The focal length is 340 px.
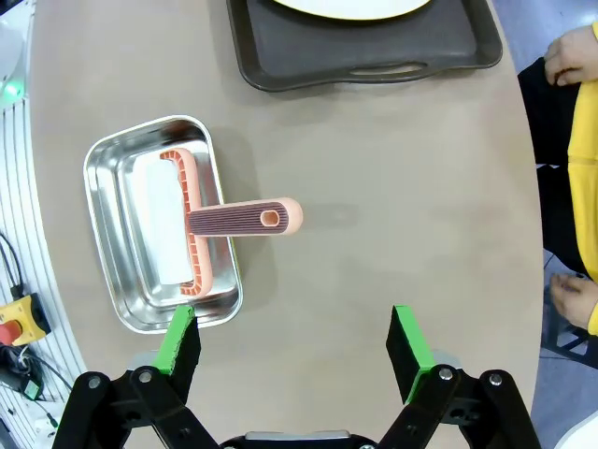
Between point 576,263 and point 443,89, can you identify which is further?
point 576,263

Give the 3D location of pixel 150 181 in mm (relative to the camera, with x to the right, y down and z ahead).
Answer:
(-133, -44, 282)

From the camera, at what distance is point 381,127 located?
0.326m

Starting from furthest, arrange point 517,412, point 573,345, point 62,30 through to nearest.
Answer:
point 573,345 > point 62,30 > point 517,412

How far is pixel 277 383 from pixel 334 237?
175mm

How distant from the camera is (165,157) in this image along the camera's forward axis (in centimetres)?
27.7

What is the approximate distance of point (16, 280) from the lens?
1.555ft

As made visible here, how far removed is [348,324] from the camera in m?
0.347

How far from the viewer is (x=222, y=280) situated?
327mm

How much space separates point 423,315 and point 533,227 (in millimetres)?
175

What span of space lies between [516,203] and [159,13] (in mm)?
463

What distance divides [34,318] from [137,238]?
1.169 ft

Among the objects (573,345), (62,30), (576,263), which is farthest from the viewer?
(573,345)

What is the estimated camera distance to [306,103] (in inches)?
12.64

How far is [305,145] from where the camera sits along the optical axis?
326mm

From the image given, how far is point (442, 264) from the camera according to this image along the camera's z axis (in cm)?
34.3

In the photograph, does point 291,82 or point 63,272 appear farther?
point 63,272

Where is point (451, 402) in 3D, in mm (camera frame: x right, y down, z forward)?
(47, 54, 89)

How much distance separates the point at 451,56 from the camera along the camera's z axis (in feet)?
1.029

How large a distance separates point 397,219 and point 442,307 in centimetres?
11.4

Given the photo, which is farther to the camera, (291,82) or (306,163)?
(306,163)

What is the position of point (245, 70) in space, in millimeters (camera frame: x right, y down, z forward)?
(-51, -148, 289)

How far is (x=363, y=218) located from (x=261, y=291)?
0.418 ft
